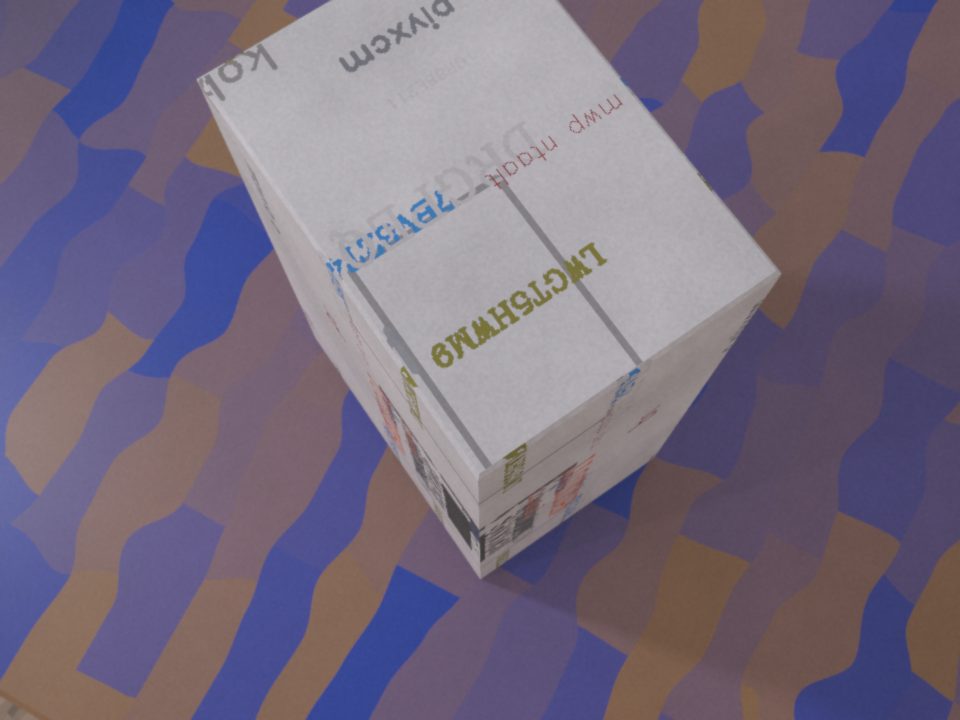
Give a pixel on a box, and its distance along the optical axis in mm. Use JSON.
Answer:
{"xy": [489, 248], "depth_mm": 199}

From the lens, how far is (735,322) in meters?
0.214

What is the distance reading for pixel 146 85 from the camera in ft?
1.261

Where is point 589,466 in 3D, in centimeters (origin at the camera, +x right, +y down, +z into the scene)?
(2.5, 2.5, 26.5)

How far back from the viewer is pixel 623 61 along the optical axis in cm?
38.6

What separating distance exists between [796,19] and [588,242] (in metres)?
0.232

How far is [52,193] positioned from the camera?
0.373m

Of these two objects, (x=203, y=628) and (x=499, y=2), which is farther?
(x=203, y=628)

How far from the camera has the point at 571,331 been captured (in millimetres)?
194

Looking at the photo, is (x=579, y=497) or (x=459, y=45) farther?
(x=579, y=497)

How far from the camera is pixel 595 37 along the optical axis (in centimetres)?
38.9

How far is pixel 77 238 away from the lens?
369 millimetres

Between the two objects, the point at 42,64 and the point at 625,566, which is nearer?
the point at 625,566

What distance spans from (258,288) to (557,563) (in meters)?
0.127

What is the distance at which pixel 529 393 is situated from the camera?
191mm

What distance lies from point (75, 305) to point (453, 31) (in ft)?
0.654

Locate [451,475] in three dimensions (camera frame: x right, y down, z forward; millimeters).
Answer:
(-6, 22, 224)

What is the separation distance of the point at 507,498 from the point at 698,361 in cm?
4.6
